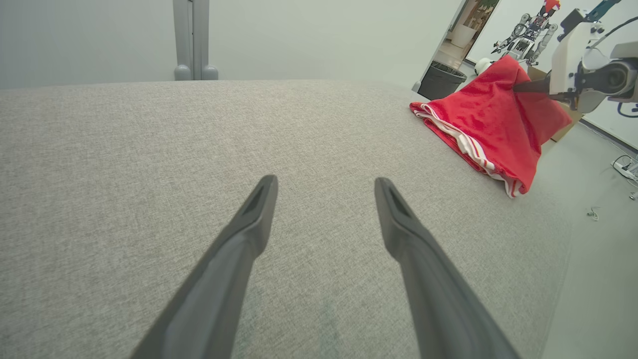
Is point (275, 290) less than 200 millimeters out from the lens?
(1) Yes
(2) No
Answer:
1
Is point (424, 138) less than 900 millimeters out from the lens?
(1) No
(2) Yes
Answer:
2
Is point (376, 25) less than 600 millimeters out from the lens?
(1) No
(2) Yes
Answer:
1
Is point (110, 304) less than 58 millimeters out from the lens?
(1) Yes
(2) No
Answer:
2
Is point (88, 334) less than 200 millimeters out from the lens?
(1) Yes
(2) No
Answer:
1
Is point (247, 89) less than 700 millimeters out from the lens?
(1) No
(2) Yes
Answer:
2
